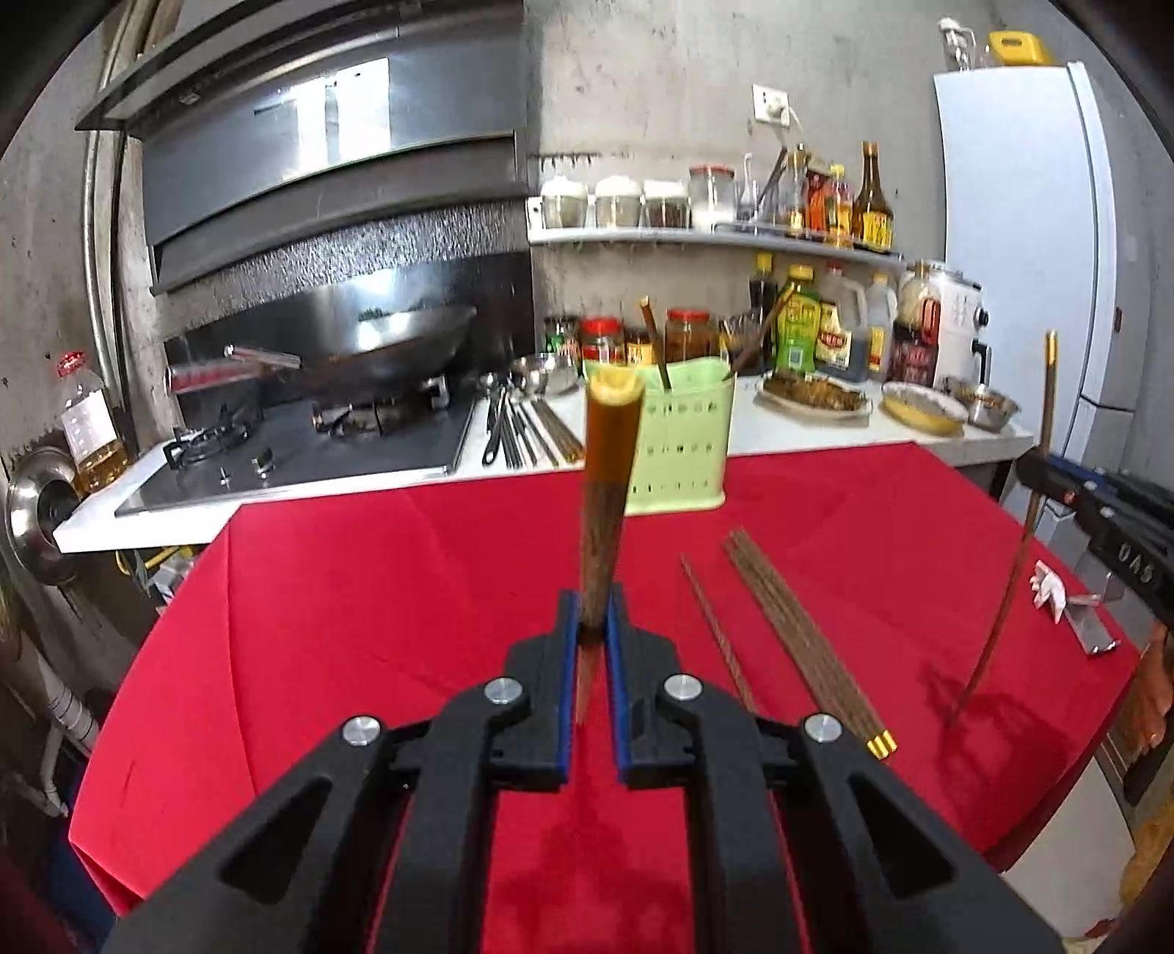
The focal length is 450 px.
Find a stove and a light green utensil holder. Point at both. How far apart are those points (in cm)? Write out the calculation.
Stove: pixel (385, 428), depth: about 64.2 cm
Light green utensil holder: pixel (679, 472), depth: about 43.2 cm
Difference across the image: about 40.5 cm
Depth difference = 64.2 - 43.2 = 21.0 cm
Total distance = sqrt(difference across the image^2 + depth difference^2) = sqrt(40.5^2 + 21.0^2) = 45.6 cm
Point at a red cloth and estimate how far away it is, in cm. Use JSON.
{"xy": [323, 610], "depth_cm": 33.2}
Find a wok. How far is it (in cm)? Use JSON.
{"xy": [401, 349], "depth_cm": 53.5}
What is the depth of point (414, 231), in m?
0.72
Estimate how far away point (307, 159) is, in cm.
55.4
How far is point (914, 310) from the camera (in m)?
0.70
